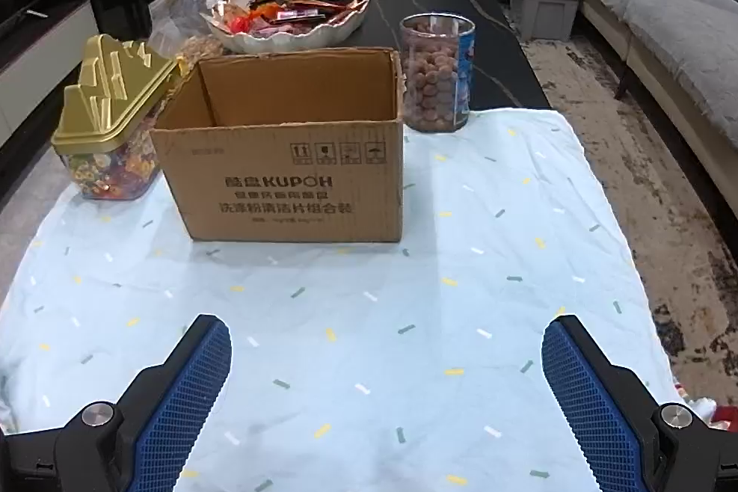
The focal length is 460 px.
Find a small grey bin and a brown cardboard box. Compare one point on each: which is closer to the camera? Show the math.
Small grey bin: pixel (543, 18), depth ~ 173.3 cm
Brown cardboard box: pixel (282, 146), depth ~ 39.1 cm
Compare the depths: 39.1 < 173.3
Answer: brown cardboard box
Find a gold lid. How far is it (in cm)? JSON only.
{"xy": [120, 78], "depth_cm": 50.7}
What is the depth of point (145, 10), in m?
1.965
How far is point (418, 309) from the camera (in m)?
0.414
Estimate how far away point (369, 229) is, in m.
0.463
